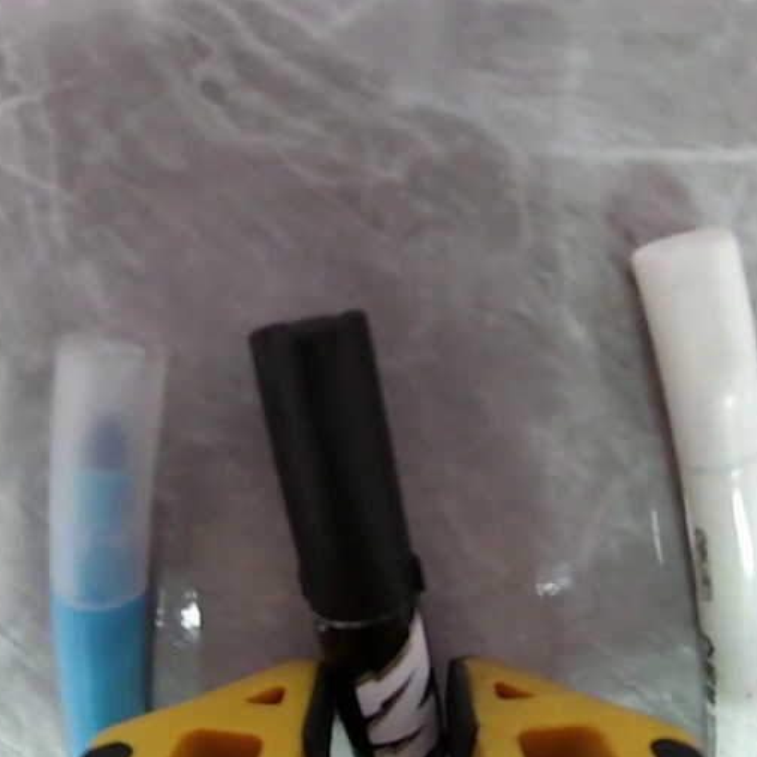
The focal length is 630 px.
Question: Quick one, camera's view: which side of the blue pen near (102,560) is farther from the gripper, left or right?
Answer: left

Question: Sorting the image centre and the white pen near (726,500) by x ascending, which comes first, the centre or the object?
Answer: the centre

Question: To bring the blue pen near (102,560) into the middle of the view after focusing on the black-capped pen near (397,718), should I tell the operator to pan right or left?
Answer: left

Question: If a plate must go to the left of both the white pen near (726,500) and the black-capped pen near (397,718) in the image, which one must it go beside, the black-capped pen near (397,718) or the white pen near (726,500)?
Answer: the black-capped pen

